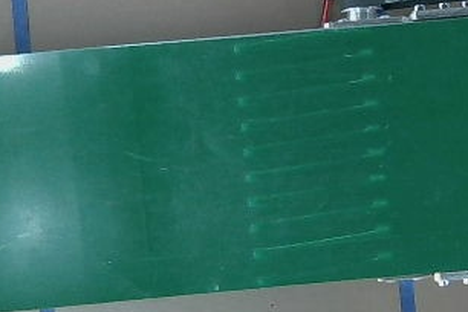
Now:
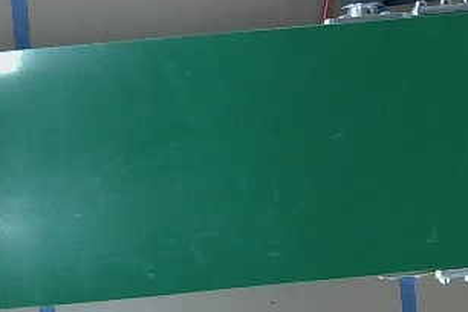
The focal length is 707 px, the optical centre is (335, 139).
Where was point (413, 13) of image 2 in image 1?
[412, 17]
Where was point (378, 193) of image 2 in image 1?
[377, 196]
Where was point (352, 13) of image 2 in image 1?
[351, 16]
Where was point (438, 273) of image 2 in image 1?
[437, 275]
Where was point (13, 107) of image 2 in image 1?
[13, 111]
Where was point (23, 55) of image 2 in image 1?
[23, 59]
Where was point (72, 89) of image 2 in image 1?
[72, 92]
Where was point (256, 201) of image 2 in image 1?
[255, 204]
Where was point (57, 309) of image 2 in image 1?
out of view
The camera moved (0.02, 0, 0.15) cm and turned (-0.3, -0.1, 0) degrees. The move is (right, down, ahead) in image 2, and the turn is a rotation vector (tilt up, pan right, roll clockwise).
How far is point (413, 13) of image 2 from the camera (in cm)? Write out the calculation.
Match in image 1: (412, 17)
Lens distortion: small
Without the rotation = (412, 17) rotated by (0.3, 0.1, 0) degrees = (413, 13)
Disparity in x = 413 − 413 = 0 px, too small to triangulate
Depth by eye ≈ 43.1 cm
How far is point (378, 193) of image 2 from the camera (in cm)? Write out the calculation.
Match in image 1: (377, 196)
Lens distortion: small
Without the rotation = (377, 196) rotated by (0.3, 0.1, 0) degrees = (378, 192)
Disparity in y = 192 − 193 = -1 px, too small to triangulate
Depth by eye ≈ 41.9 cm
